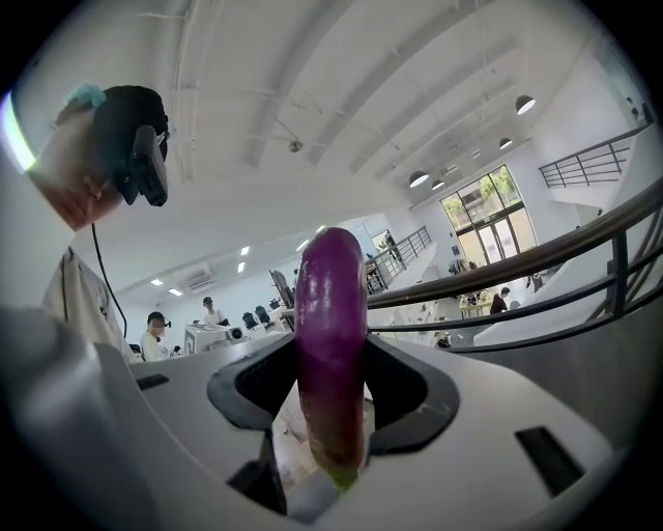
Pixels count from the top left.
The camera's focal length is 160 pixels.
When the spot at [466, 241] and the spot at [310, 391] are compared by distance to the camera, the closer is the spot at [310, 391].
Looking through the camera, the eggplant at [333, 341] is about 7.9 centimetres away.
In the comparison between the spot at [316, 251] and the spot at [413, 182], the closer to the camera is the spot at [316, 251].
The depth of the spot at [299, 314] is 9.0 centimetres.
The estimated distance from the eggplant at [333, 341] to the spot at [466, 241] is 625.9 centimetres.
